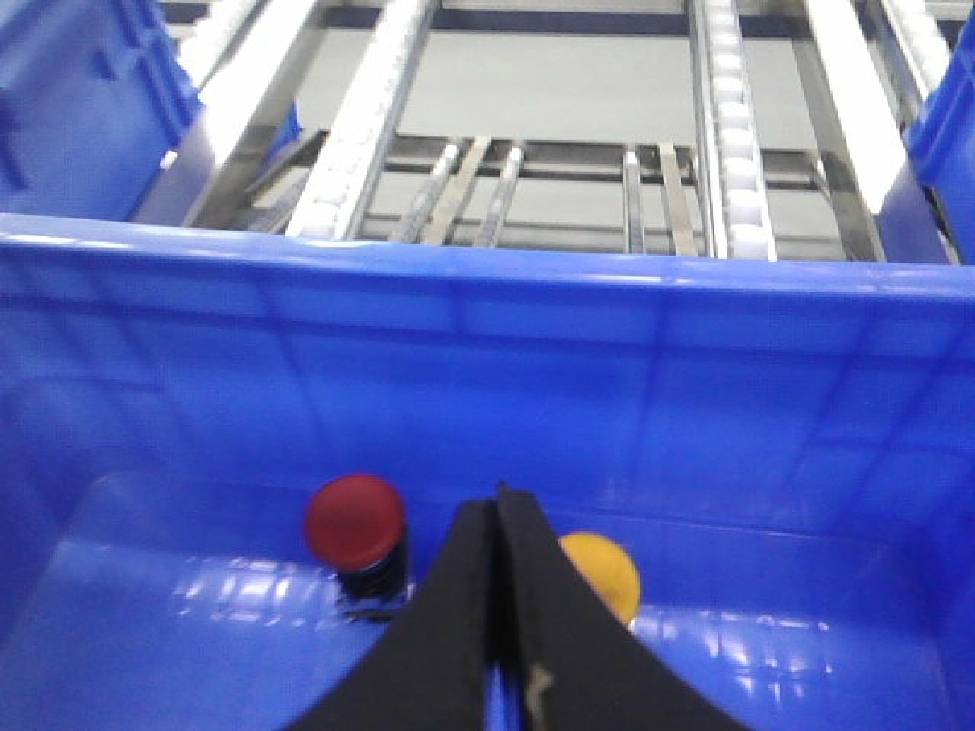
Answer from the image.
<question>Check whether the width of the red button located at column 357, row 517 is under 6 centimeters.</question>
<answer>yes</answer>
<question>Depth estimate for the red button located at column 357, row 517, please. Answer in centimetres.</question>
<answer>~27.8 centimeters</answer>
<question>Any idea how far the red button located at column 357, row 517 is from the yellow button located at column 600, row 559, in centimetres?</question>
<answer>~9.0 centimeters</answer>
